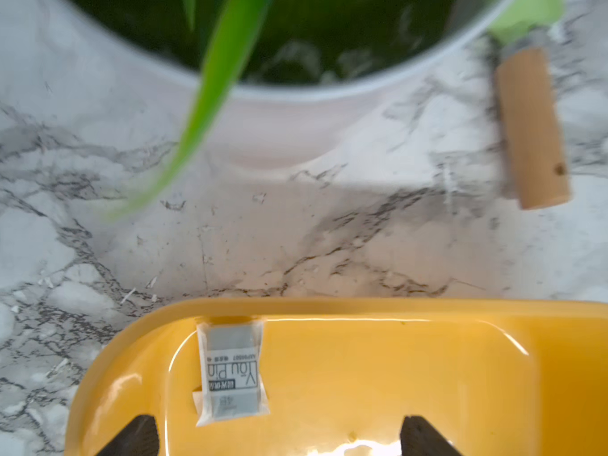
[request] How much further along its pointing direction must the tool tip go to reach the level of the eraser located at (232, 372)? A rough figure will do.
[reply] 6cm.
[request] How far sideways must you move the gripper to be aligned with the eraser located at (232, 372)? A rough figure will do.
[reply] Left by 2cm.
